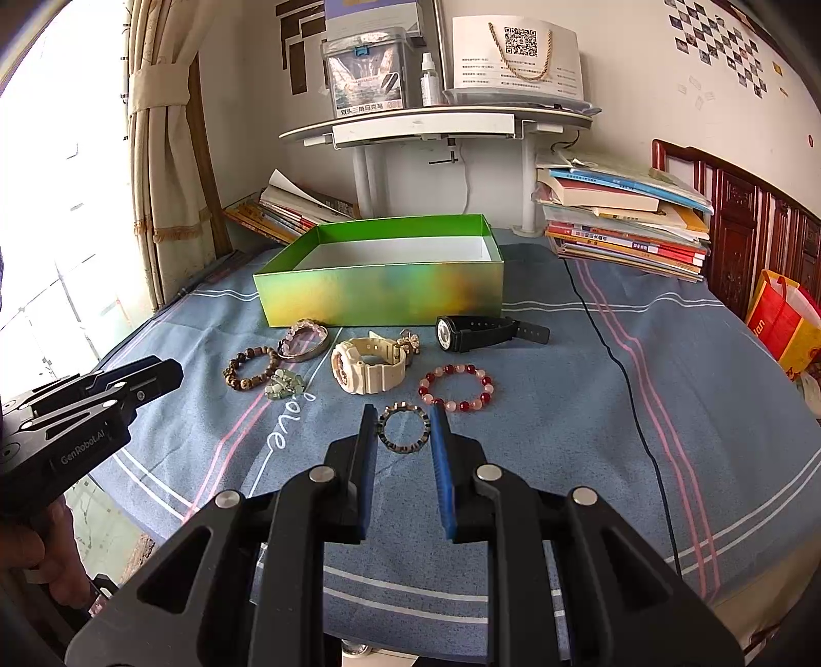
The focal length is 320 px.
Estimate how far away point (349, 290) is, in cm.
32.6
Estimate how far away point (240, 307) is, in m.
0.43
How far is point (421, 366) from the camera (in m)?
0.29
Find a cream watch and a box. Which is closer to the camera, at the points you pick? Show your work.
Cream watch: pixel (360, 378), depth ≈ 24.5 cm
Box: pixel (394, 272), depth ≈ 30.7 cm
Comparison: 24.5 < 30.7
Closer: cream watch
